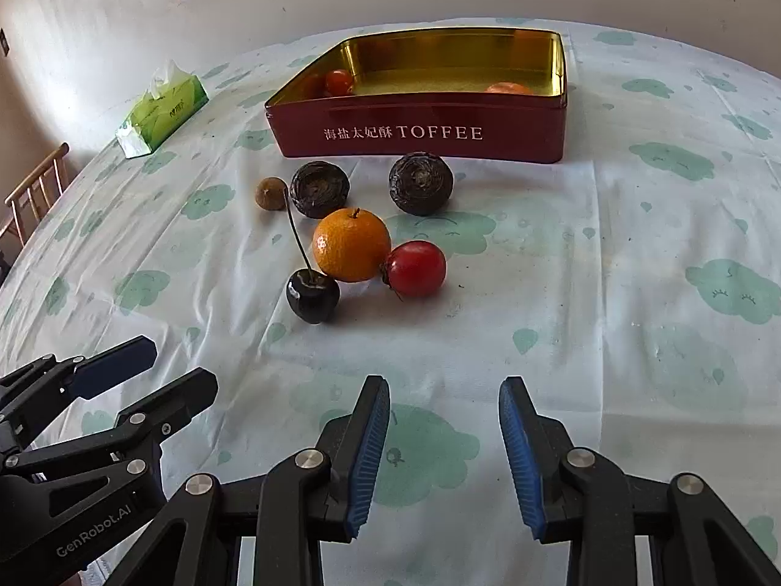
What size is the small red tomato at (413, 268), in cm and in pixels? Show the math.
Physical span ≈ 3.0 cm
Endpoints: (383, 268), (446, 268)
Span in pixels = 446 - 383 = 63 px
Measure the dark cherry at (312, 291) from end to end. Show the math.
Physical span ≈ 2.5 cm
Endpoints: (302, 319), (320, 272)
Span in pixels = √((320 - 302)² + (319 - 272)²) = 50 px
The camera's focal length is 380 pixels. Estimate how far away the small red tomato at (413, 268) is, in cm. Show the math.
Depth = focal length × physical span / span in pixels = 380 × 3.0 / 63 = 18.1 cm
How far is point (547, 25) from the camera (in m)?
0.44
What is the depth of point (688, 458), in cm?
12.4
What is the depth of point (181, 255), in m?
0.23
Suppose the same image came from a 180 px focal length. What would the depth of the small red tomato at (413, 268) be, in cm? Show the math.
Depth = focal length × physical span / span in pixels = 180 × 3.0 / 63 = 8.6 cm
